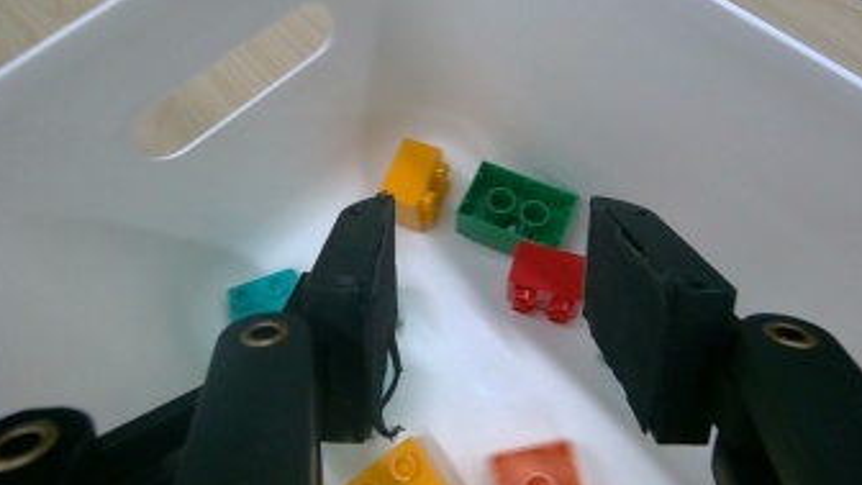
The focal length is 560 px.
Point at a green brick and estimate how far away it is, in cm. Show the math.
Location: (519, 206)
Endpoints: (466, 195), (564, 232)
Span in the image = √((564 - 466)² + (232 - 195)²) = 105 px
Real span ≈ 4.7 cm
Depth = focal length · real span / span in the image = 560 · 4.7 / 105 = 25.1 cm
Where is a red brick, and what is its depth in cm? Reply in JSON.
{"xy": [547, 275], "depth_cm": 22.7}
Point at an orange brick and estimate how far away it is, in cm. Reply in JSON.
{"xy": [537, 478], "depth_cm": 21.6}
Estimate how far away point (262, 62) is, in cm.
33.3
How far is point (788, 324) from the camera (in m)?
0.068
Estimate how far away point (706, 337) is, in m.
0.071
